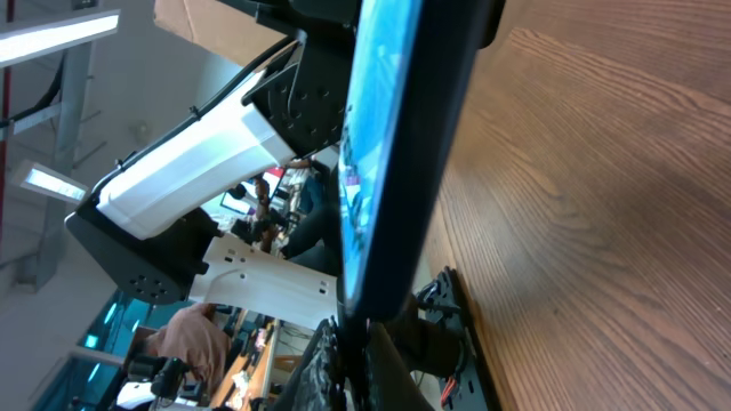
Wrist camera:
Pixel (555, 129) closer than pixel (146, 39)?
yes

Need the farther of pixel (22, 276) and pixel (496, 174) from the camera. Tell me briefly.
The more distant is pixel (22, 276).

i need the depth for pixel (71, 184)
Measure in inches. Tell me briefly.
About 111.2 inches from the camera.

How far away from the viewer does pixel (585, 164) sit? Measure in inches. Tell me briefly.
Its depth is about 18.1 inches.

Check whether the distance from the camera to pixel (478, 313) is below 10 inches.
no

